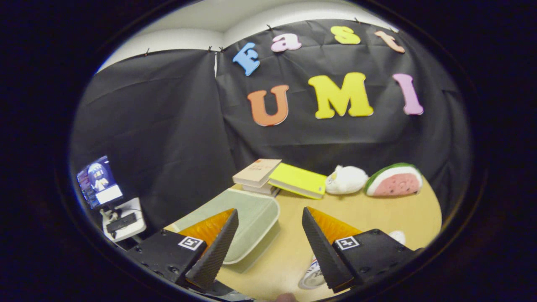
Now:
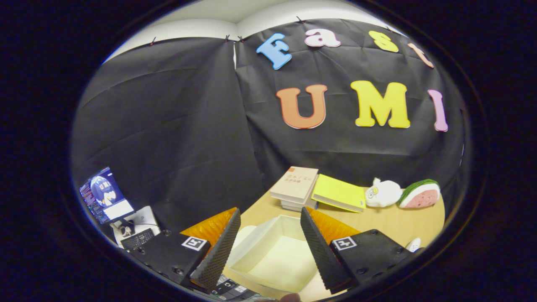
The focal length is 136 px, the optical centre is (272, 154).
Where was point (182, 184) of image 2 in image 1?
[166, 176]
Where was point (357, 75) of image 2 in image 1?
[315, 72]
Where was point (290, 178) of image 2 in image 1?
[253, 167]
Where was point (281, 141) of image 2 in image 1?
[252, 139]
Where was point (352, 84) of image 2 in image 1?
[310, 81]
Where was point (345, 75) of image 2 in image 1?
[303, 73]
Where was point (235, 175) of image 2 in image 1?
[213, 171]
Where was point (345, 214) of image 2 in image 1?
[304, 201]
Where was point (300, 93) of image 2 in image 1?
[266, 94]
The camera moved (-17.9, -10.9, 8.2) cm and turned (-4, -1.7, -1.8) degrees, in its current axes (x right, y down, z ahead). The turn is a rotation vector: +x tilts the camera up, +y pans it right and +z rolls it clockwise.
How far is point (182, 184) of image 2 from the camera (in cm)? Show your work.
Same point in image 1: (166, 176)
Lens distortion: too large to triangulate
Depth by eye: about 67.4 cm
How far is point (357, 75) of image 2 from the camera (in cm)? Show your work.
Same point in image 1: (315, 72)
Lens distortion: too large to triangulate
Depth by eye: about 53.3 cm
